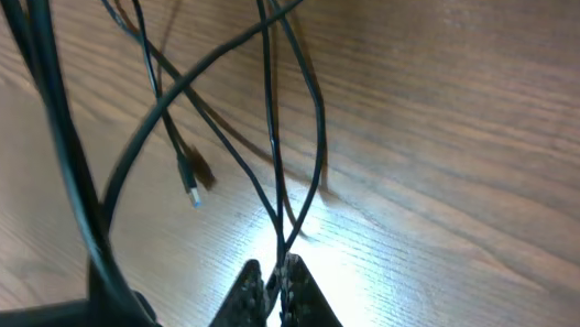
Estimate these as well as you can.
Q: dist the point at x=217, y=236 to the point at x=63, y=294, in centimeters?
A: 22.7 centimeters
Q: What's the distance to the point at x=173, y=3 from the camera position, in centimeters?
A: 28.2 centimeters
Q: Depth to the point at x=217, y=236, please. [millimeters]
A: 303 millimeters
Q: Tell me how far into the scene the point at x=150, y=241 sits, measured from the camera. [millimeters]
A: 329 millimeters
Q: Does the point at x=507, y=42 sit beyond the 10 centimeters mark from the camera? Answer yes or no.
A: Yes
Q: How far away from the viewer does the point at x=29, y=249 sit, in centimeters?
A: 39.2 centimeters
